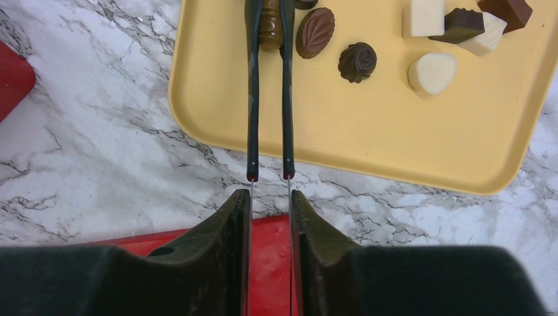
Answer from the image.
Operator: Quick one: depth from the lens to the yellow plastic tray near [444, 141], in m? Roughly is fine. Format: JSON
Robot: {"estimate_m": 0.25}
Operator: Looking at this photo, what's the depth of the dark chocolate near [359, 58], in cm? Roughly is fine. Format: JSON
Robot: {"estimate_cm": 21}
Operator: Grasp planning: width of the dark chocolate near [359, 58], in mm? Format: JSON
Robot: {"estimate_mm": 27}
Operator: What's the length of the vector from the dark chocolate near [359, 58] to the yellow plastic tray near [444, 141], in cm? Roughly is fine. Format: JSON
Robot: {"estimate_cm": 11}
